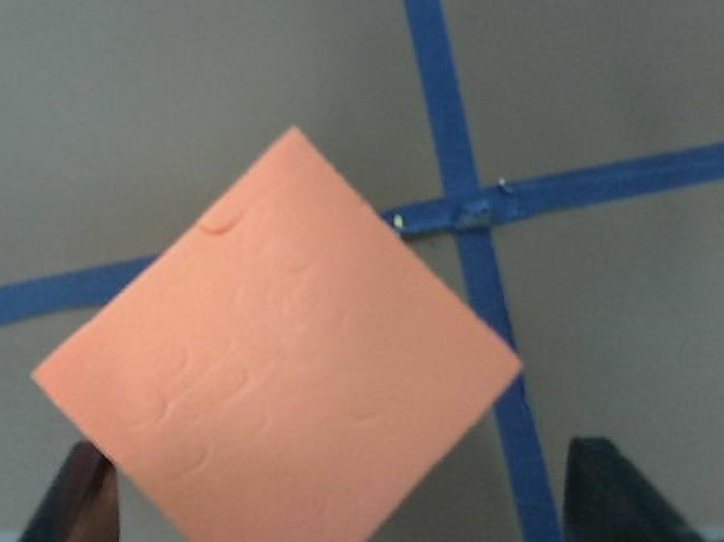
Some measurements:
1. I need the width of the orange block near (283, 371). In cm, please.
In reality, the orange block near (283, 371) is 6.4 cm wide.
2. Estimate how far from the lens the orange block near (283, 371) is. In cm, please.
The orange block near (283, 371) is at a depth of 13.4 cm.
